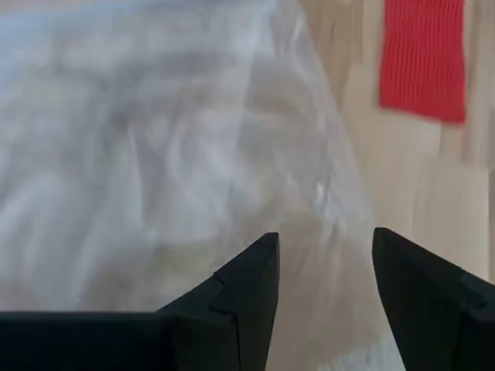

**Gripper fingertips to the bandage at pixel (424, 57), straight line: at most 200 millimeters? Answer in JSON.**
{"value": true}

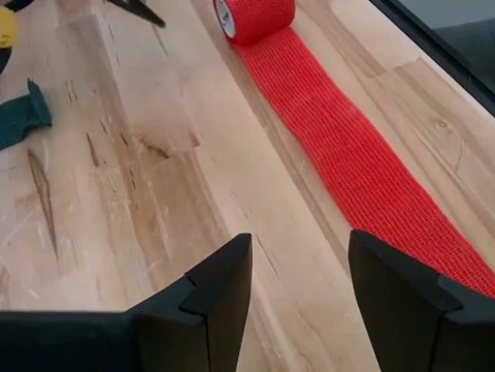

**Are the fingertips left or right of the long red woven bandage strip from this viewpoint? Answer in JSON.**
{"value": "left"}

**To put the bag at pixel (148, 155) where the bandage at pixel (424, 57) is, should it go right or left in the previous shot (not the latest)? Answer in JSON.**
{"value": "right"}

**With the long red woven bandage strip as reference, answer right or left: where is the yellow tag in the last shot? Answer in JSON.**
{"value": "left"}

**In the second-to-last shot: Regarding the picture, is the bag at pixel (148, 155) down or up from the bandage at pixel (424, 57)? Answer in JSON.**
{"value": "down"}

